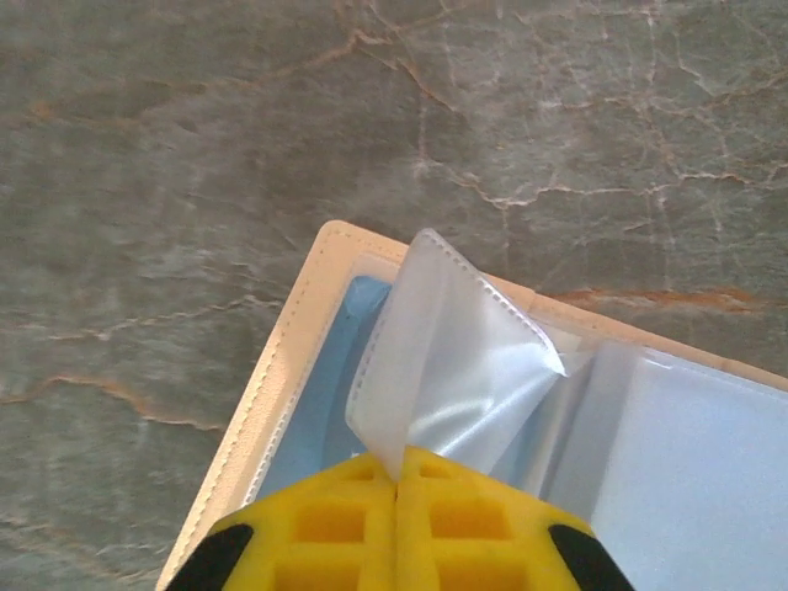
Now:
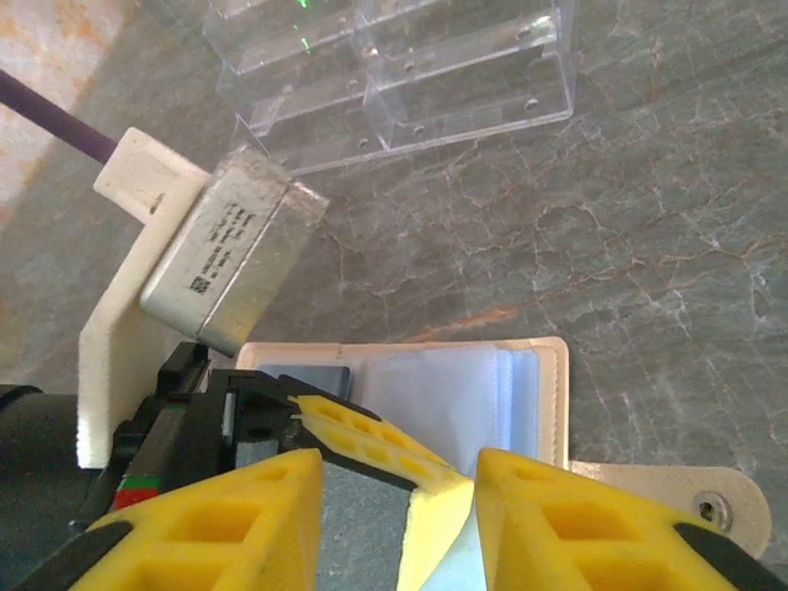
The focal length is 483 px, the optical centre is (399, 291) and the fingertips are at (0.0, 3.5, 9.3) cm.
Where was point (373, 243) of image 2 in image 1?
[490, 104]
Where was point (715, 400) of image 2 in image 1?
out of view
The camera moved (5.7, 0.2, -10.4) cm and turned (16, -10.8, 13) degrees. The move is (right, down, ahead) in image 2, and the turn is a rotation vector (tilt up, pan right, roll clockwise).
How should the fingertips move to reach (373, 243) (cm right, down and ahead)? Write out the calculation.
Match in image 1: (490, 104)
Lens distortion: small
Corrected for the turn = (490, 104) rotated by (-16, 10.8, -13) degrees = (549, 217)
Shift in x = 549 - 373 = 176 px
Pixels from centre = 549 - 399 = 150 px
Depth = (focal length · move right - pixels from centre · move ahead) / shift = (483 · 5.7 - 150 · (-10.4)) / 176 = (2753.1 - (-1560)) / 176 = 4313.1 / 176 = 24.5 cm
Right of the camera = (x - centre x) · depth / focal length = (373 - 399) · 24.5 / 483 = -1.3 cm
Down from the camera = (y - centre y) · depth / focal length = (243 - 291) · 24.5 / 483 = -2.4 cm
Offset = (right, down, depth) - fingertips = (-1.3, -2.4, 24.5) - (0.0, 3.5, 9.3) = (-1.3, -5.9, 15.2) cm
Between the fingers? no
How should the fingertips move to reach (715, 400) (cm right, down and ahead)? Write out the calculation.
Match in image 1: out of view, so can't triangulate
Depth by eye ≈ 14.8 cm
Right of the camera = (x - centre x) · depth / focal length = (715 - 399) · 14.8 / 483 = 9.7 cm
Down from the camera = (y - centre y) · depth / focal length = (400 - 291) · 14.8 / 483 = 3.3 cm
Offset = (right, down, depth) - fingertips = (9.7, 3.3, 14.8) - (0.0, 3.5, 9.3) = (9.7, -0.2, 5.5) cm
Between the fingers? no
